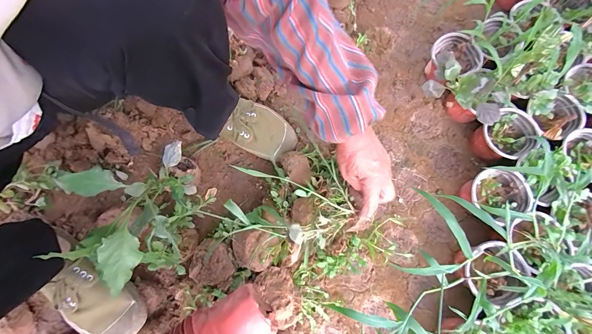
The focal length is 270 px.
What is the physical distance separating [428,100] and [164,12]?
555 millimetres

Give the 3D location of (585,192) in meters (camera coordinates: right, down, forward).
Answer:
(0.487, 0.043, 0.458)

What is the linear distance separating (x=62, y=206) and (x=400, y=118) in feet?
2.266

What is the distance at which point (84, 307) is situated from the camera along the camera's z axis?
408 mm

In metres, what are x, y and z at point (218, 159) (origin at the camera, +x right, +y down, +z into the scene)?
(-0.157, -0.015, 0.552)

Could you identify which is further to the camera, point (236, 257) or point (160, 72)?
point (236, 257)

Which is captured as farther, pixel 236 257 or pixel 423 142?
pixel 423 142

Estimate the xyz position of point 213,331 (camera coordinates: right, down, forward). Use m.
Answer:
(-0.094, 0.188, 0.311)

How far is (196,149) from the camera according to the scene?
554 mm

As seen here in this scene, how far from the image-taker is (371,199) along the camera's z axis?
14.87 inches

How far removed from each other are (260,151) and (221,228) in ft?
0.513

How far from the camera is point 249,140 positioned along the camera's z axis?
0.505 meters

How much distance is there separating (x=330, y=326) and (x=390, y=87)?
48.3 cm

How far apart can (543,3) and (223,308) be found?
0.809 meters

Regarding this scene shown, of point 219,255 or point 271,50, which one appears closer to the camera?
point 271,50

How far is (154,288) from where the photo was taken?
469mm

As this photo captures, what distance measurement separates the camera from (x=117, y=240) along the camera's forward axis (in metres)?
0.300

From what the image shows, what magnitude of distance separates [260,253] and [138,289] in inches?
8.43

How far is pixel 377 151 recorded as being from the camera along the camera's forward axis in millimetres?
369

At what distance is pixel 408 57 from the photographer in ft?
2.030

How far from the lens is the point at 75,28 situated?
0.507 feet

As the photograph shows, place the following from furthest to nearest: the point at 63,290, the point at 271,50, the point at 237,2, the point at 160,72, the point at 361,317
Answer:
1. the point at 63,290
2. the point at 271,50
3. the point at 361,317
4. the point at 237,2
5. the point at 160,72

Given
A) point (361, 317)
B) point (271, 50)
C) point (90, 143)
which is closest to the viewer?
point (361, 317)
